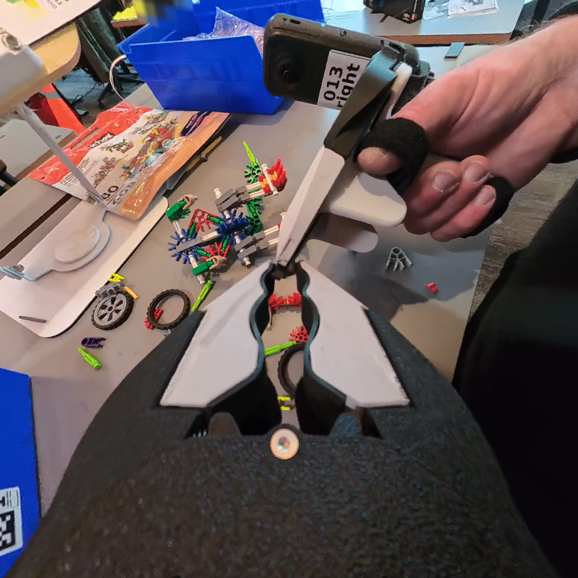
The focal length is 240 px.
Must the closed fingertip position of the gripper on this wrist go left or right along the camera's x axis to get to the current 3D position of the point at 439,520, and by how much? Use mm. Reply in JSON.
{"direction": "right", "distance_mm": 25}

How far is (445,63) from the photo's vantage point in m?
0.383

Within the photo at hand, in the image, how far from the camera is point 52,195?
1.382 feet

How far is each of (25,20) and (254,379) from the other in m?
0.376

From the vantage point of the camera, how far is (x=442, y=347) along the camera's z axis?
194mm

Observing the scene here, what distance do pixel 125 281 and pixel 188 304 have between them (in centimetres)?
10.3

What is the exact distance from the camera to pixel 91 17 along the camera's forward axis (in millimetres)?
2523

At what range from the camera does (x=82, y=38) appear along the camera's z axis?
2563 millimetres

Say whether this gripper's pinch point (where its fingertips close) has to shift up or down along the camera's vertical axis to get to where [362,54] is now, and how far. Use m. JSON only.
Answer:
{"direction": "up", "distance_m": 0.146}

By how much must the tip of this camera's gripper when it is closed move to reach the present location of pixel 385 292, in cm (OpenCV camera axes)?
(8.9, 1.9, 7.3)

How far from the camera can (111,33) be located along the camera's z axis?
8.651ft

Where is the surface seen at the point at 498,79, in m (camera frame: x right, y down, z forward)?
(0.109, -0.109, 0.126)

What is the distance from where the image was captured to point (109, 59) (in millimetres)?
2777

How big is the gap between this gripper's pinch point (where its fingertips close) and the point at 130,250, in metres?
0.262

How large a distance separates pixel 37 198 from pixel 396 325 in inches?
23.87

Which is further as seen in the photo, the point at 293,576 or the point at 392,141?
the point at 392,141

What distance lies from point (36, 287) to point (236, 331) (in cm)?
38.1

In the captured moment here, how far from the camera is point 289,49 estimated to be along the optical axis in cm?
16.8

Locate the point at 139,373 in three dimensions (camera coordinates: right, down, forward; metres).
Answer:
(-0.044, 0.025, 0.071)

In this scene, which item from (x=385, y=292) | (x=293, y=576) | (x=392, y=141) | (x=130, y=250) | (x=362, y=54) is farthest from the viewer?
(x=130, y=250)

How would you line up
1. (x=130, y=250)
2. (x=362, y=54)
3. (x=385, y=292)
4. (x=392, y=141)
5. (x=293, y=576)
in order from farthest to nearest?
(x=130, y=250), (x=385, y=292), (x=362, y=54), (x=392, y=141), (x=293, y=576)

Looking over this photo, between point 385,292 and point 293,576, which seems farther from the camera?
point 385,292

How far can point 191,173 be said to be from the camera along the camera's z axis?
0.374 meters

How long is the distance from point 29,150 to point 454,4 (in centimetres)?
230.6

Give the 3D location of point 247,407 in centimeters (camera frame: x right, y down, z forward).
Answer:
(-1.2, 3.5, 7.1)

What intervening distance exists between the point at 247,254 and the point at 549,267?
0.229 metres
